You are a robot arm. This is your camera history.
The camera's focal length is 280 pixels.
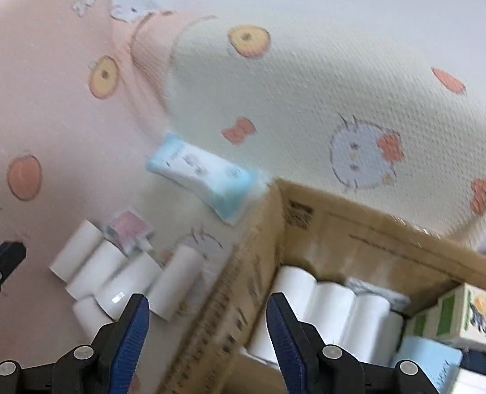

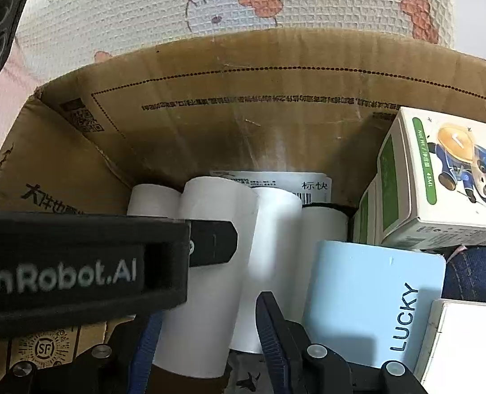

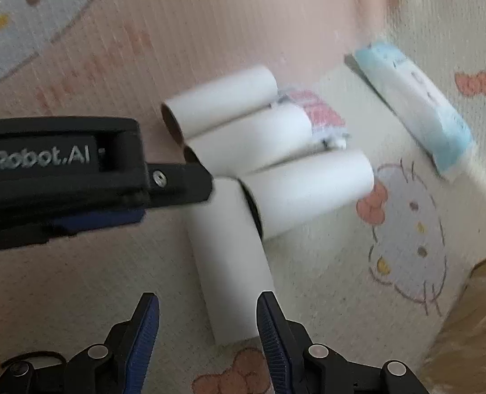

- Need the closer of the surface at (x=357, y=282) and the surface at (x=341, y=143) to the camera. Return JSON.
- {"estimate": "surface at (x=357, y=282)"}
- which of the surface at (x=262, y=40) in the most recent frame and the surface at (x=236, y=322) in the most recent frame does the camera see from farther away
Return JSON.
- {"estimate": "surface at (x=262, y=40) in the most recent frame"}
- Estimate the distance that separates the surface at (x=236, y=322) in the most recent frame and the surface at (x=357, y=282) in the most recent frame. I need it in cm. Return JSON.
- {"estimate_cm": 10.3}
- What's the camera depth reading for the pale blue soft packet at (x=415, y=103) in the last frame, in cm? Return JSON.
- {"estimate_cm": 25.4}
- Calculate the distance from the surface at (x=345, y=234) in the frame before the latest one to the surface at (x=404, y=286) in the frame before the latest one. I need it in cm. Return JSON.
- {"estimate_cm": 10.6}
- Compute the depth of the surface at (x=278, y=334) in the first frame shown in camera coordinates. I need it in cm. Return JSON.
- {"estimate_cm": 9.5}
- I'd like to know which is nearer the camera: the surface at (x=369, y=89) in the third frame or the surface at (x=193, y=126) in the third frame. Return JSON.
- {"estimate": "surface at (x=193, y=126) in the third frame"}
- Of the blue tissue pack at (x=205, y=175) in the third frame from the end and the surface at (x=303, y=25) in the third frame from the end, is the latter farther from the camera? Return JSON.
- {"estimate": false}
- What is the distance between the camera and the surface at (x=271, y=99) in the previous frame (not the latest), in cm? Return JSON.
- {"estimate_cm": 12.5}
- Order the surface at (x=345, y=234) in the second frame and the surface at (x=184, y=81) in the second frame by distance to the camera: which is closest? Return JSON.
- {"estimate": "surface at (x=184, y=81) in the second frame"}
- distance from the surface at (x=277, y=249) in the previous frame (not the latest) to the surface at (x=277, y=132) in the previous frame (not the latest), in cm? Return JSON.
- {"estimate_cm": 7.0}
